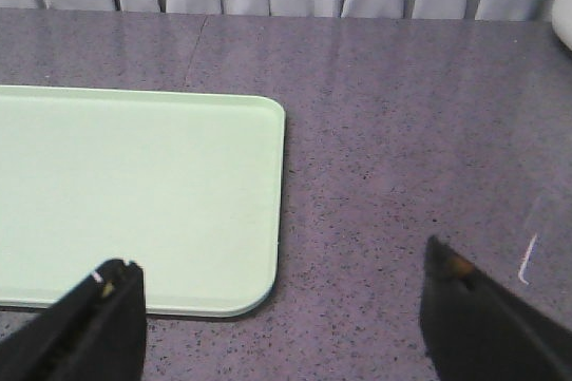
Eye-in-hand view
Horizontally speaking, is the tray at column 59, row 179 right of the tool tip? True or false?
false
How far must the jaws travel forward to reach the level of the tray at column 59, row 179? Give it in mm.
303 mm
